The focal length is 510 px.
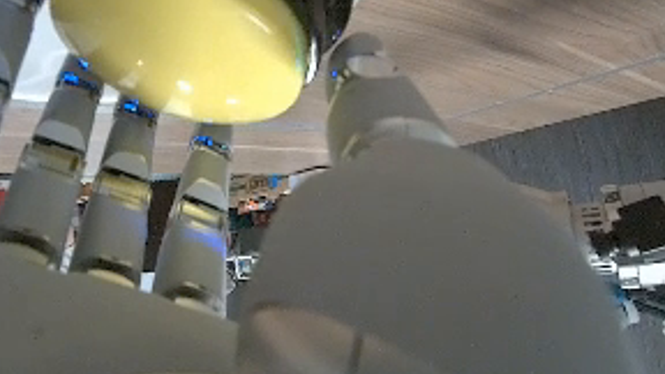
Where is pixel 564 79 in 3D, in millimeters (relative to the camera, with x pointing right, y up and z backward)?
(214, 99, -570)

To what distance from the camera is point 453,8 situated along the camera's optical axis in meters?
0.34

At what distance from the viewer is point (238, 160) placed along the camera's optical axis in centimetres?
71.7

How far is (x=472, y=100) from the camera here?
591 mm

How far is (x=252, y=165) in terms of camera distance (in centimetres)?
77.4

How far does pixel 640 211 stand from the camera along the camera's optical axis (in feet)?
1.09

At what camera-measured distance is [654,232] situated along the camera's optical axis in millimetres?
326

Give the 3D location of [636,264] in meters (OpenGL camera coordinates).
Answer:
(0.163, -0.039, -0.347)

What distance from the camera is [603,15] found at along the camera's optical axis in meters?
0.41

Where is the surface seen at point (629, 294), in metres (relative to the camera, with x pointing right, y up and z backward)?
(0.176, -0.060, -0.383)

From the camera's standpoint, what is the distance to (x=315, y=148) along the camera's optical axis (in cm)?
71.9

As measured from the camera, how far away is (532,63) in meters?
0.49
